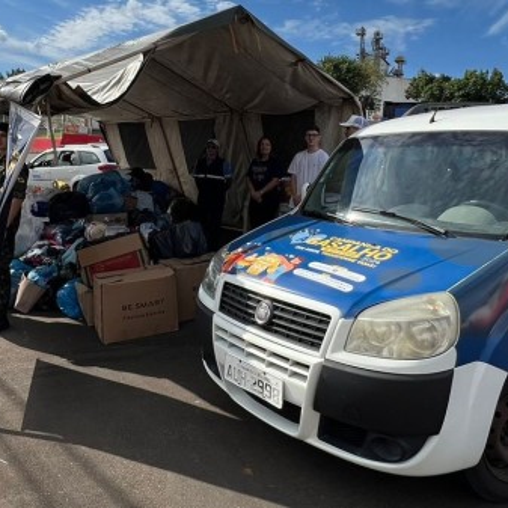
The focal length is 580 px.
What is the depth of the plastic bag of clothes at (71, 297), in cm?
565.6
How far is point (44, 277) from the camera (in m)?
6.086
